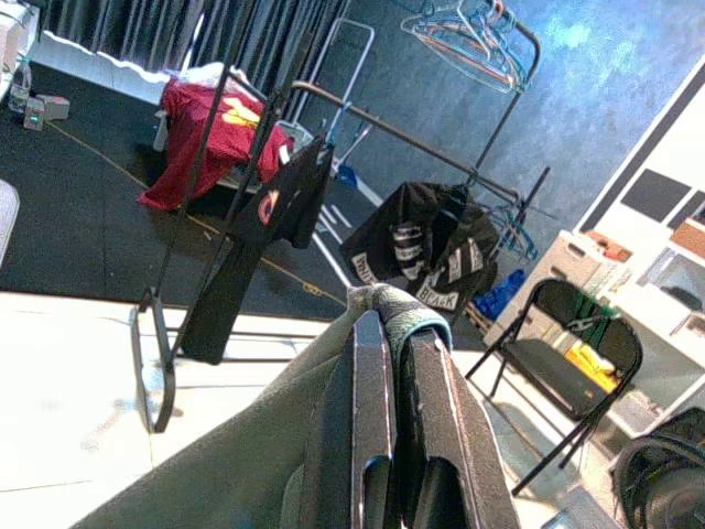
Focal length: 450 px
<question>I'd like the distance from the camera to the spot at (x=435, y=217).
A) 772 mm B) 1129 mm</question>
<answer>B) 1129 mm</answer>
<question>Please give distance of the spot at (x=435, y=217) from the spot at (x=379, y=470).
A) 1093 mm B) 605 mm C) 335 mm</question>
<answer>A) 1093 mm</answer>
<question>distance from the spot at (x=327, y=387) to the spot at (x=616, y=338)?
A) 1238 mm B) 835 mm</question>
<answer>A) 1238 mm</answer>
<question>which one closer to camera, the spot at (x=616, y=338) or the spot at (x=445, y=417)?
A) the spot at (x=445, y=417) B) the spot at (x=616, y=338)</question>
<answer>A) the spot at (x=445, y=417)</answer>
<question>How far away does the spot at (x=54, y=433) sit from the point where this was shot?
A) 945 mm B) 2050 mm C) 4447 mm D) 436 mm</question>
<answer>A) 945 mm</answer>
